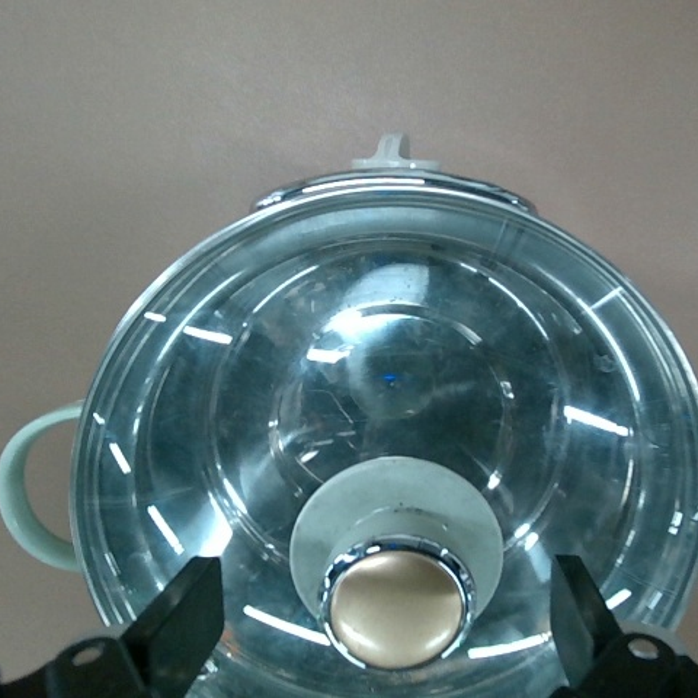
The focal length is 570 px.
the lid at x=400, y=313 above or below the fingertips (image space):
above
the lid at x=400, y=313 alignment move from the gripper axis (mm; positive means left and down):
[-2, -73]
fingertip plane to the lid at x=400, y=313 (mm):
55
